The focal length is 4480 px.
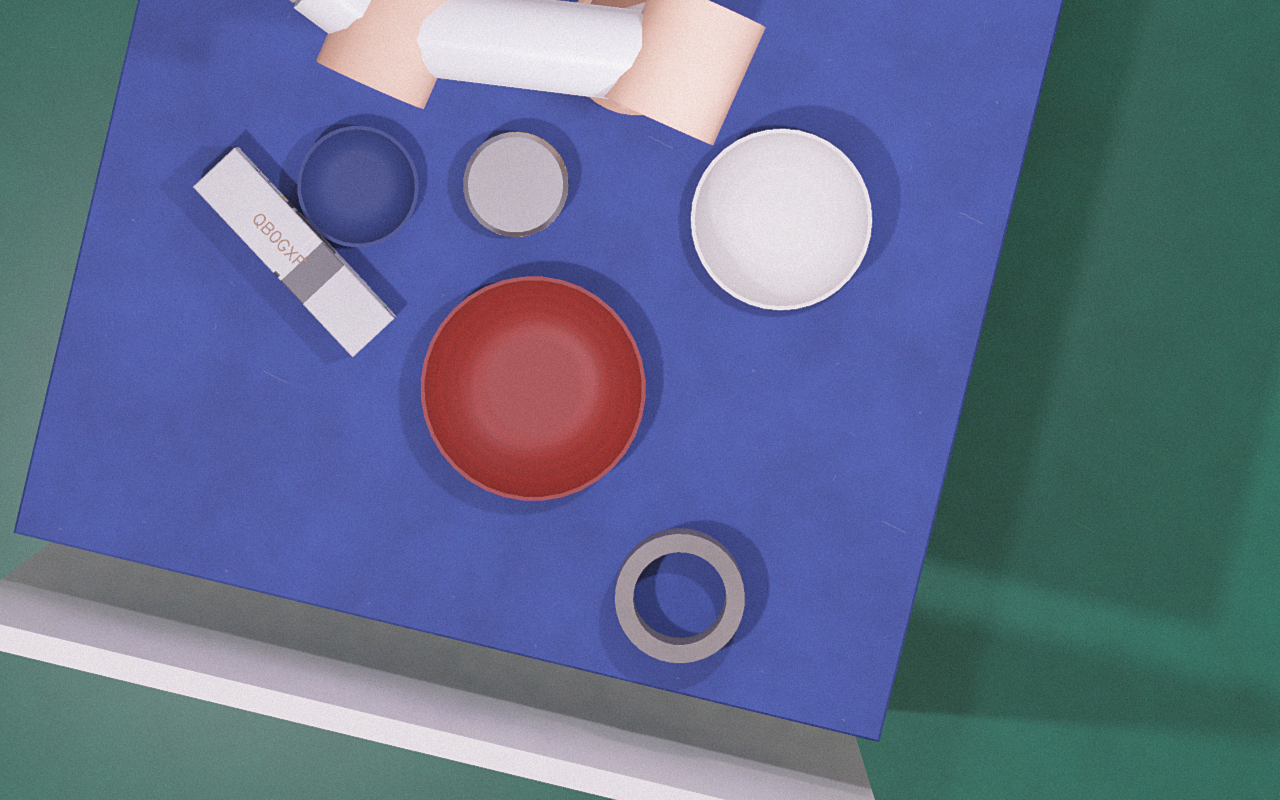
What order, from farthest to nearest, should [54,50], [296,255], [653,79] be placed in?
1. [54,50]
2. [296,255]
3. [653,79]

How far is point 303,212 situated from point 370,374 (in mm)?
146

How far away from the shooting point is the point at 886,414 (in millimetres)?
3673

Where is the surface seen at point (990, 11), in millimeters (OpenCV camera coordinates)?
(286, -317, 3650)

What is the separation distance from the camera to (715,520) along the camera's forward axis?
3680 mm

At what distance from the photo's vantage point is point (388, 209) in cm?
365.7

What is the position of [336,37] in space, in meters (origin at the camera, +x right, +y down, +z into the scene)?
(-0.228, -0.272, 3.358)

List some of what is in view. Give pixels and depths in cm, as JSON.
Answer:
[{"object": "bowl", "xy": [781, 219], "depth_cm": 365.8}]

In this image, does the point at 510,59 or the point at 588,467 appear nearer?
the point at 510,59

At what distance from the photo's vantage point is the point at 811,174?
3651mm

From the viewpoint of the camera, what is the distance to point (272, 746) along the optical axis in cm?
442.6

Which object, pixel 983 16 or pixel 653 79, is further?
pixel 983 16

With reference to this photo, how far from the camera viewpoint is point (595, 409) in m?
3.667

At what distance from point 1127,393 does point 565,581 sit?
0.909 meters

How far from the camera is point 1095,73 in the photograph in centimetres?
437.6

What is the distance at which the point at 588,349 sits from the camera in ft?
12.021

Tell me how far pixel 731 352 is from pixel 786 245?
99 millimetres

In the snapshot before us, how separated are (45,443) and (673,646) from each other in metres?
0.542
